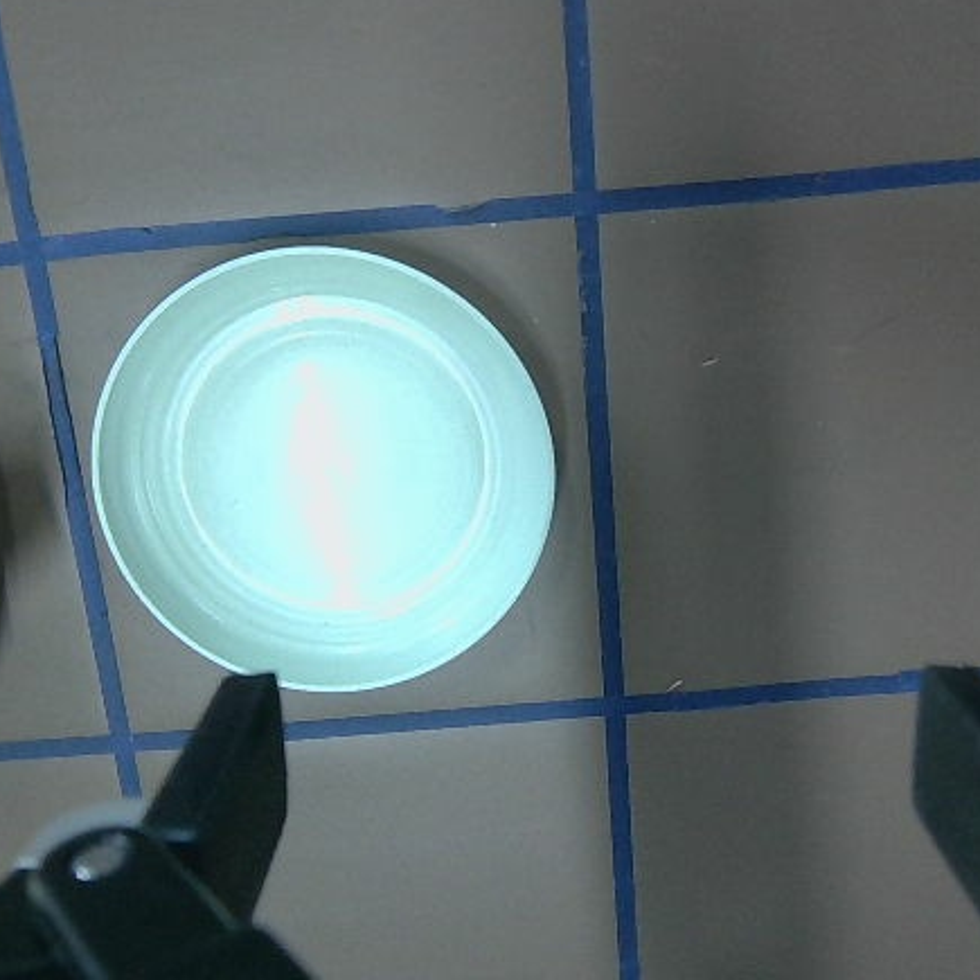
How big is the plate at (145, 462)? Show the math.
Actual span ≈ 19.7 cm
Edges: (93, 468), (553, 468)
Apparent span = 553 − 93 = 460 px
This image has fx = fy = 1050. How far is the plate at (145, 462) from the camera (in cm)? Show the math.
Distance = focal length × actual span / apparent span = 1050 × 19.7 / 460 = 45.0 cm
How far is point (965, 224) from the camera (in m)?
0.454
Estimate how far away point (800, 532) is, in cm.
48.7
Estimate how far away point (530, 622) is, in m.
0.496
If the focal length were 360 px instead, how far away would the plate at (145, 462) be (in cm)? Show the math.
Distance = focal length × actual span / apparent span = 360 × 19.7 / 460 = 15.4 cm
